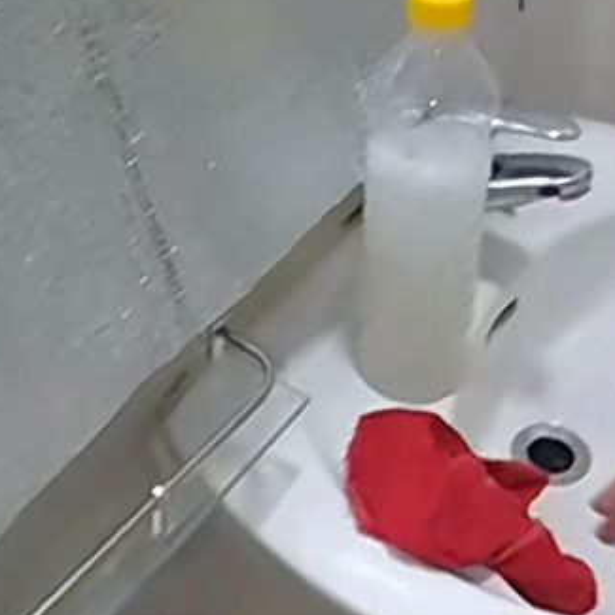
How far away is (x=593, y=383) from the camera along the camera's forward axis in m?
0.847

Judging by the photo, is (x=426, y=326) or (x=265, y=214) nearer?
(x=265, y=214)

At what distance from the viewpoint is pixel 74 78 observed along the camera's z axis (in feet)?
1.456

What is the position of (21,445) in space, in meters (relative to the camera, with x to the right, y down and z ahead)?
(-0.113, 0.054, 0.447)

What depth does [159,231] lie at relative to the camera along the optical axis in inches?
19.95

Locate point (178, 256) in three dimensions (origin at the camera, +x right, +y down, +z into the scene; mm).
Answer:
(-61, -25, 520)

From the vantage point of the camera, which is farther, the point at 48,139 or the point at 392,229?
the point at 392,229

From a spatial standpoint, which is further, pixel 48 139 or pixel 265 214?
pixel 265 214

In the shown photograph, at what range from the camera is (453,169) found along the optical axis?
0.596 m

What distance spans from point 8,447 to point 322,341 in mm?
302

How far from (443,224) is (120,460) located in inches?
9.46

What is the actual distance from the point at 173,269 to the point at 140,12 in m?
0.122

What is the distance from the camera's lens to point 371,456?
2.024 feet

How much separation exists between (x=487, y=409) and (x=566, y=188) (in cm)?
26.5

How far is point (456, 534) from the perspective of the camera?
591 mm

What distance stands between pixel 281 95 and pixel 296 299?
7.72 inches

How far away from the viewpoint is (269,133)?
0.571 m

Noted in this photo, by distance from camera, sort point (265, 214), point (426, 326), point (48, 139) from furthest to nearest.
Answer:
point (426, 326) → point (265, 214) → point (48, 139)

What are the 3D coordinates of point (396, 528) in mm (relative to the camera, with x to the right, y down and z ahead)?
(49, 117, 583)

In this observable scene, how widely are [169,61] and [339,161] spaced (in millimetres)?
150

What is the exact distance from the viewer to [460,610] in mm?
574

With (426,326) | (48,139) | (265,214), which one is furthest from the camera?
(426,326)

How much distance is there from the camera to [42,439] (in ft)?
1.499
